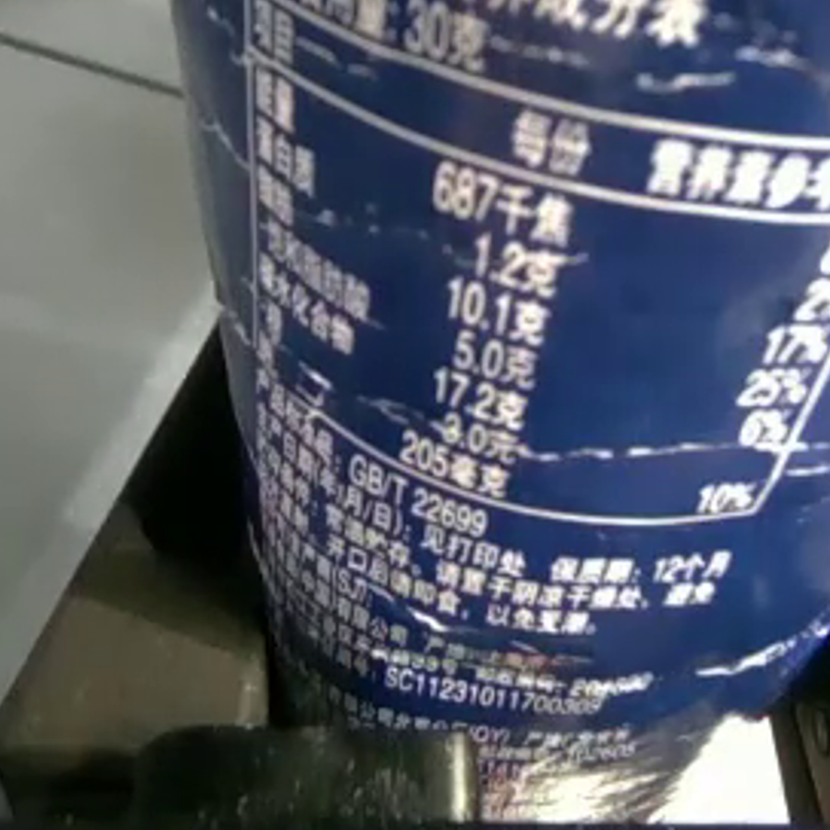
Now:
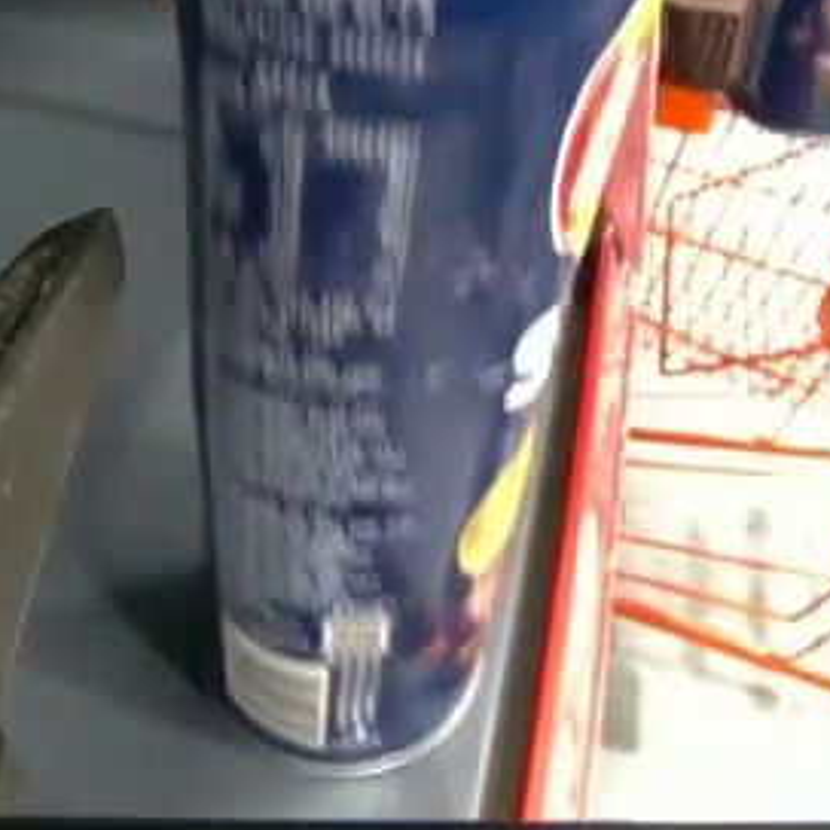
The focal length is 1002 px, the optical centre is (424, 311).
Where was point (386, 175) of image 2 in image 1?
moved
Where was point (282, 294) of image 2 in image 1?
moved
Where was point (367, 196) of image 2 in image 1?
moved
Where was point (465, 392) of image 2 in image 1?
moved
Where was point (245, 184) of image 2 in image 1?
moved
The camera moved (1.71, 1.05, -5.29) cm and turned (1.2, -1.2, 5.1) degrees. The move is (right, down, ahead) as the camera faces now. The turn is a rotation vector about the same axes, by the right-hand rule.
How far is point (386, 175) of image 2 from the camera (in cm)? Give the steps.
Match in image 1: it moved, so can't triangulate
Estimated depth ≈ 12.2 cm
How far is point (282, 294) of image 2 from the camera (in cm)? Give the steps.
Match in image 1: it moved, so can't triangulate
Estimated depth ≈ 13.8 cm
